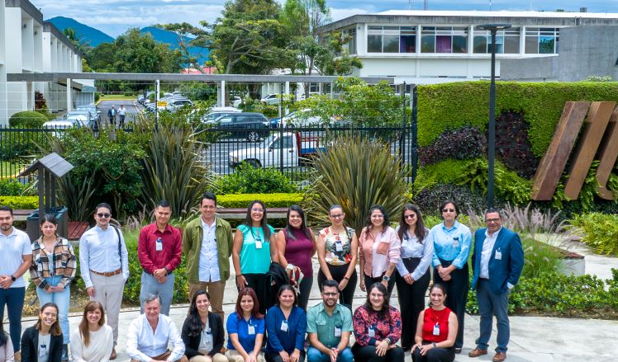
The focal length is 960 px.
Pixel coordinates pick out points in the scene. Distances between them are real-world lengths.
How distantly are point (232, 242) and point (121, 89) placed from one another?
215 ft

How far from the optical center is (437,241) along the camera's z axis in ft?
30.6

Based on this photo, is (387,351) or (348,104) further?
(348,104)

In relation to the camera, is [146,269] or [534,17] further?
[534,17]

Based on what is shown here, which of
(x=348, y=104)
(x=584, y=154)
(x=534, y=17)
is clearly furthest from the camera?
(x=534, y=17)

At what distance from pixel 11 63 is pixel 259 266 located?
38.8m

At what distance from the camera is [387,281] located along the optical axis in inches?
361

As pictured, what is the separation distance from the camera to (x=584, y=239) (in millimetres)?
16618

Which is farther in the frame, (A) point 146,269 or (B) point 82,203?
(B) point 82,203

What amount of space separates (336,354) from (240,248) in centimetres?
138

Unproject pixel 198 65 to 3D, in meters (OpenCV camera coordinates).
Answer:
(-7.94, -8.29, 68.42)

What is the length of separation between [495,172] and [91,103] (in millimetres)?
55254

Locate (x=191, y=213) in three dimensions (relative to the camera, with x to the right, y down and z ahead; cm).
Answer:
(-188, 53, 1510)

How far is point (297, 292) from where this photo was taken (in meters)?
8.81

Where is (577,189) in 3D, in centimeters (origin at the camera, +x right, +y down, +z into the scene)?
(478, 16, 1760)

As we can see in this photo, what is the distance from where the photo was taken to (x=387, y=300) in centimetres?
877

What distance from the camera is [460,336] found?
9394 millimetres

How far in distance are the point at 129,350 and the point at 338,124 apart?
18.0 m

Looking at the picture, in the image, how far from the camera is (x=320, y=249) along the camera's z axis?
944cm

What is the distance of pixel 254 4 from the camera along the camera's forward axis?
68.9 meters

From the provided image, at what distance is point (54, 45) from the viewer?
226 ft

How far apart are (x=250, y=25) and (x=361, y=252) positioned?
51394mm

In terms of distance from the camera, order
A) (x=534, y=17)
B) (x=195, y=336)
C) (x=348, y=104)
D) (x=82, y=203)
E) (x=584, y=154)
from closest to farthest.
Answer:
(x=195, y=336) < (x=82, y=203) < (x=584, y=154) < (x=348, y=104) < (x=534, y=17)
